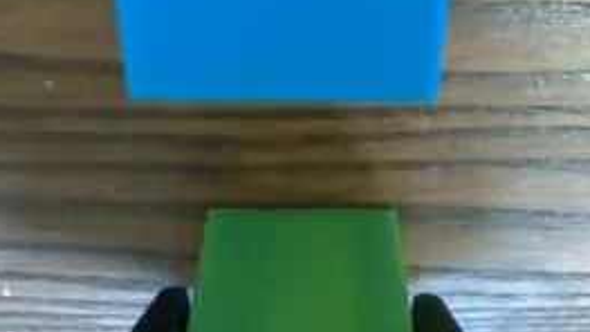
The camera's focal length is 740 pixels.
estimated depth of the small green cube at pixel (295, 274): 9.4 centimetres
estimated depth of the point at (158, 317): 9.2 centimetres
estimated depth of the point at (160, 135): 9.7 centimetres
estimated depth of the point at (238, 263): 9.5 centimetres
